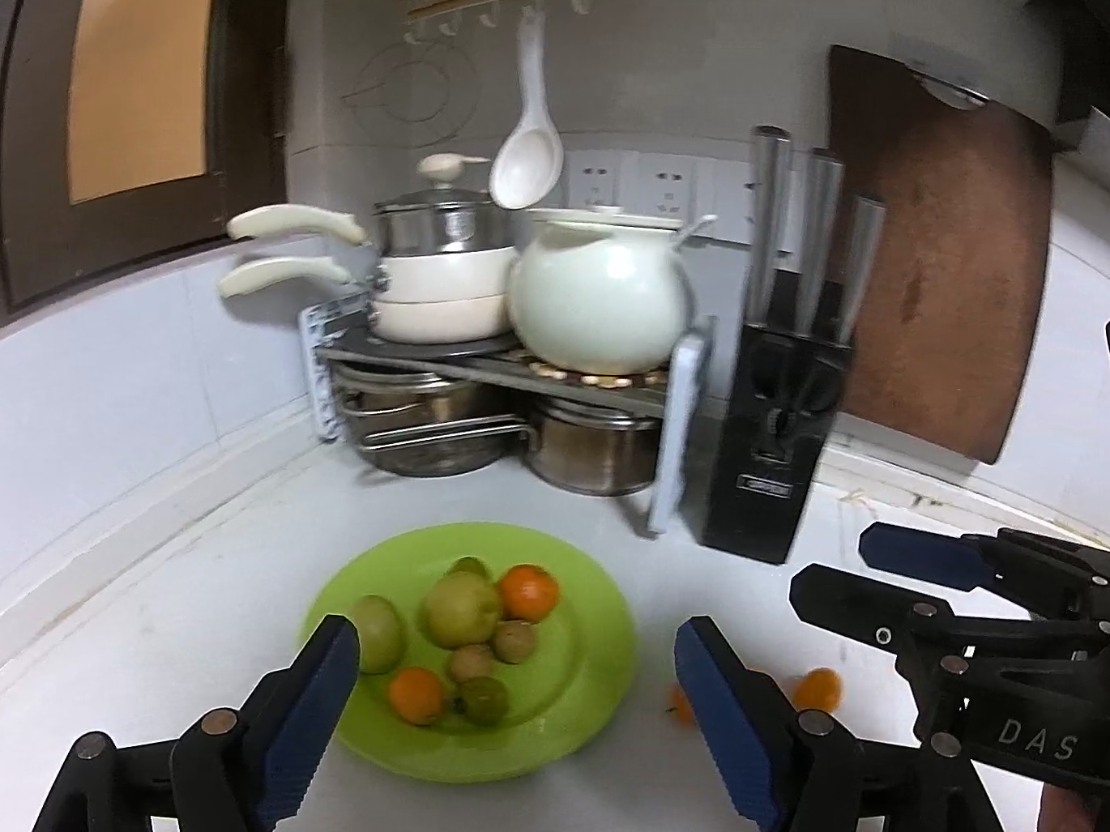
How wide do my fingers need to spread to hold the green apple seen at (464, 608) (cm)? Around 5.0 centimeters
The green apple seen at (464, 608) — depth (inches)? Around 11.7 inches
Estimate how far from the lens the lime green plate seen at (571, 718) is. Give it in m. Around 0.258 meters
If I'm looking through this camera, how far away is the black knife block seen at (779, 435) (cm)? Around 34.1 centimeters
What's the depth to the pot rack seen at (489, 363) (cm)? Around 42.2 centimeters
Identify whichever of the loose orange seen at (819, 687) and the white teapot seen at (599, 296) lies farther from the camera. The white teapot
